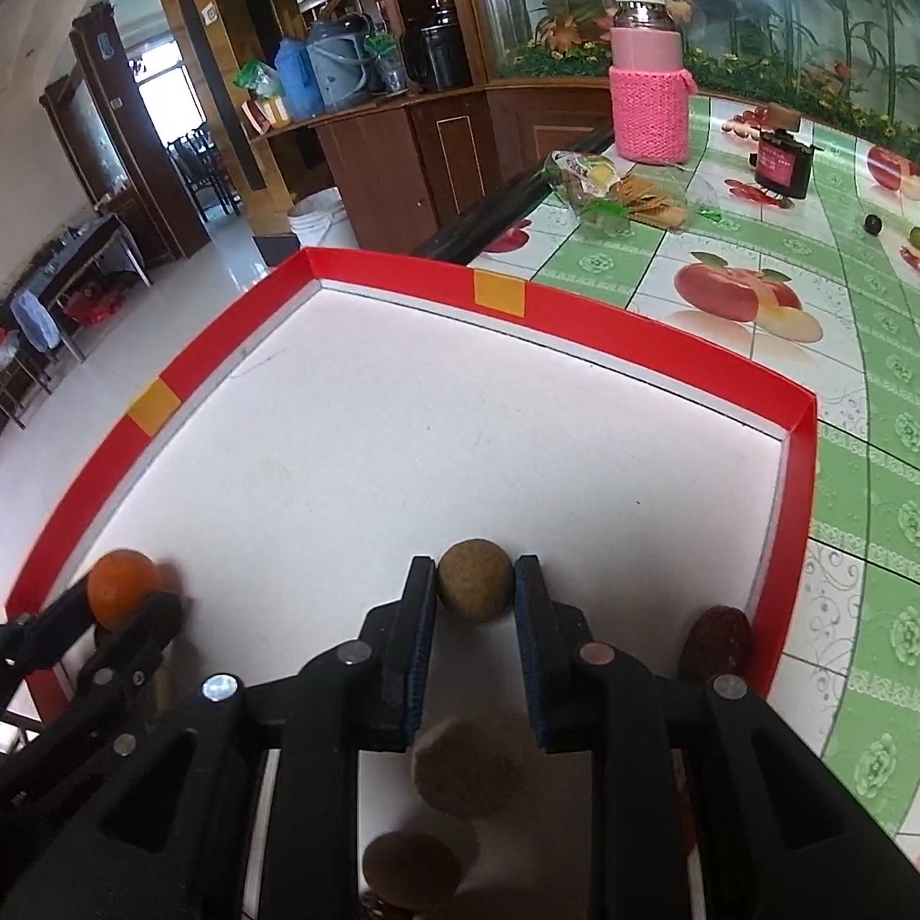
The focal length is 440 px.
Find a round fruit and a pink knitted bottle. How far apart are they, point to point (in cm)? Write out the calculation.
Round fruit: pixel (474, 571), depth: about 10.9 cm
Pink knitted bottle: pixel (641, 115), depth: about 29.0 cm
Offset in the image plane: about 37.8 cm
Depth offset = 29.0 - 10.9 = 18.1 cm
Straight-line distance = sqrt(offset in the image plane^2 + depth offset^2) = sqrt(37.8^2 + 18.1^2) = 41.9 cm
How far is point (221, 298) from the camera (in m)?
1.988
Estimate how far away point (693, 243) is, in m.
0.237
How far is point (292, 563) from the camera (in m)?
0.142
